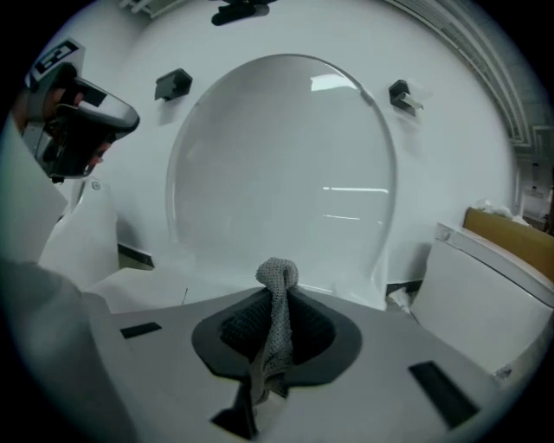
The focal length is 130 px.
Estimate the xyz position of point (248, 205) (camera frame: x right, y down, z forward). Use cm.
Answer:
(-4.6, -2.5, 18.5)

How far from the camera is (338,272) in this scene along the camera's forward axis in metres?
0.16

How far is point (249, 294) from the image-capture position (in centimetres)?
8.9

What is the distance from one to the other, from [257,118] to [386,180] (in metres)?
0.22

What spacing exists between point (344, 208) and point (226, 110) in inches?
10.33

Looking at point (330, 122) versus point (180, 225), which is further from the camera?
point (180, 225)

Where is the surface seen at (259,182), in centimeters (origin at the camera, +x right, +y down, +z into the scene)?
(-3.0, -5.9, 18.3)

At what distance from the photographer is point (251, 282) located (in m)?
0.17

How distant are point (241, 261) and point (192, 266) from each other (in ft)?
0.27

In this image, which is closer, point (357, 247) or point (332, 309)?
point (332, 309)

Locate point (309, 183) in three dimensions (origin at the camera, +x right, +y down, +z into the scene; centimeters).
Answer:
(3.9, -5.2, 17.0)

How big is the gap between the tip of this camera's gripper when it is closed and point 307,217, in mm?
97

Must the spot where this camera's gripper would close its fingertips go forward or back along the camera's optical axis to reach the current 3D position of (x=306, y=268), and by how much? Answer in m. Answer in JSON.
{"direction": "forward", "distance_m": 0.061}

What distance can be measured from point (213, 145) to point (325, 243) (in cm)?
23.7

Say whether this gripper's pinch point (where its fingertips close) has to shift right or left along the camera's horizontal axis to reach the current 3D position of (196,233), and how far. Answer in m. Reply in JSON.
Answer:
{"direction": "left", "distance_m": 0.130}

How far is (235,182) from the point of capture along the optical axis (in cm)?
18.8

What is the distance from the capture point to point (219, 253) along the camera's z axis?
0.19 metres

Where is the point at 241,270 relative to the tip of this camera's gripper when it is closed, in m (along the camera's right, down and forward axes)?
(-0.050, 0.016, 0.075)

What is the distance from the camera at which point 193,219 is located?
19.6 cm

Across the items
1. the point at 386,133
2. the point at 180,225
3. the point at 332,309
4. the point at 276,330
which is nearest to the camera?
the point at 332,309

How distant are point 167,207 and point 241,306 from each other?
0.745 feet

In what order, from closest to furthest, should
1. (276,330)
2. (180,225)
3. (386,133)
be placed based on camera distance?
(276,330)
(386,133)
(180,225)

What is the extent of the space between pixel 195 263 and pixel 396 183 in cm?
31.8

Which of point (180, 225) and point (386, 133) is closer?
point (386, 133)

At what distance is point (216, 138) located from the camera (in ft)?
0.63

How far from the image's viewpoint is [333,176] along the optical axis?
16.4 centimetres

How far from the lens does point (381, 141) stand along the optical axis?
0.14 meters
